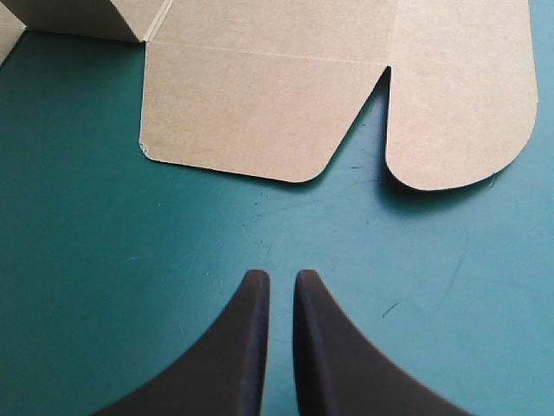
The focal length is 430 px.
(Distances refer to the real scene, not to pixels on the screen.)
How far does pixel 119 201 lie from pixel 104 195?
1.1cm

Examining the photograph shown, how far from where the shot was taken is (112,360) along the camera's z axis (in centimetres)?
21.6

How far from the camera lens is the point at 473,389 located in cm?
19.3

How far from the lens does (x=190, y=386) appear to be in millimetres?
66

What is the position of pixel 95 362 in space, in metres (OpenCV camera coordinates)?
(-0.090, 0.087, 0.215)

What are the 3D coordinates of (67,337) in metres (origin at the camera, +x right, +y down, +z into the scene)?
(-0.107, 0.077, 0.222)

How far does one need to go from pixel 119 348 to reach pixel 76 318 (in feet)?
0.098

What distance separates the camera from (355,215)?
24.1 centimetres

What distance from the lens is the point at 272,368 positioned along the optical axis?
206 millimetres

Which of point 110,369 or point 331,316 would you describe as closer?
point 331,316

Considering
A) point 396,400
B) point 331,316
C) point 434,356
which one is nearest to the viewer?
point 396,400

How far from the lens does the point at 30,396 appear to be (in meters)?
0.208

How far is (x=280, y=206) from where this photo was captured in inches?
9.73

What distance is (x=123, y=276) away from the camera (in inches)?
9.27

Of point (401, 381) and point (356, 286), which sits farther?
point (356, 286)

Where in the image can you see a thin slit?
[376, 102]

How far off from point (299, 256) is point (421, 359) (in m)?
0.077

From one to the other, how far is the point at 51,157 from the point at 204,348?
240mm
